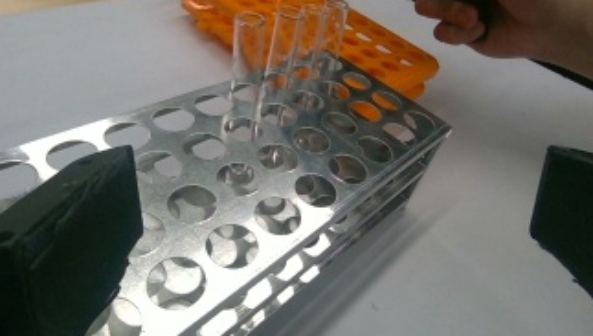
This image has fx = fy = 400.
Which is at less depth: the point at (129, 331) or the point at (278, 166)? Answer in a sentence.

It's the point at (129, 331).

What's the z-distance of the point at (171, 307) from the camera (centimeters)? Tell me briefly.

Close to 12.5 cm.

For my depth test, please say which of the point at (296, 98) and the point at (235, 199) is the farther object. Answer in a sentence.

I think the point at (296, 98).

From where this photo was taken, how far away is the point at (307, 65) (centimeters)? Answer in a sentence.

The point at (307, 65) sits about 24.6 cm away.

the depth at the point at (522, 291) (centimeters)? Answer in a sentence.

The depth is 25.3 cm.

